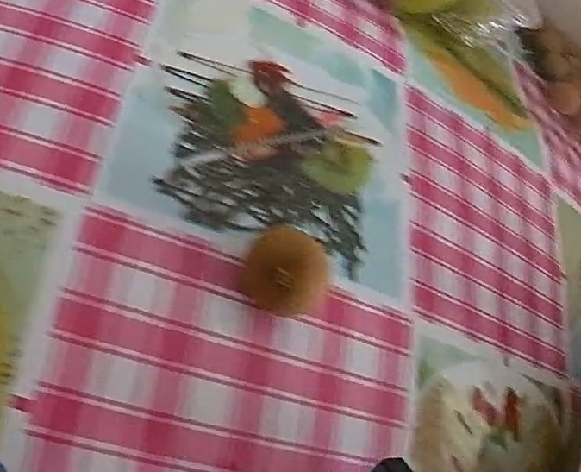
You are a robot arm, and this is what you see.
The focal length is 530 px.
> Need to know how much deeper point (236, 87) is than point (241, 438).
5.2cm
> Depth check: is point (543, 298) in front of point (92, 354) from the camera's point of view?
no
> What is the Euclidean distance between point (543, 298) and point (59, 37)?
24.8cm
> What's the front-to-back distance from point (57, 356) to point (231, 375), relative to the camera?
2.4cm
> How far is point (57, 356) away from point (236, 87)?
11.8cm
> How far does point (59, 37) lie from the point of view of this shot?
16.1cm
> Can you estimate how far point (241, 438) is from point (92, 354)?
4.8cm
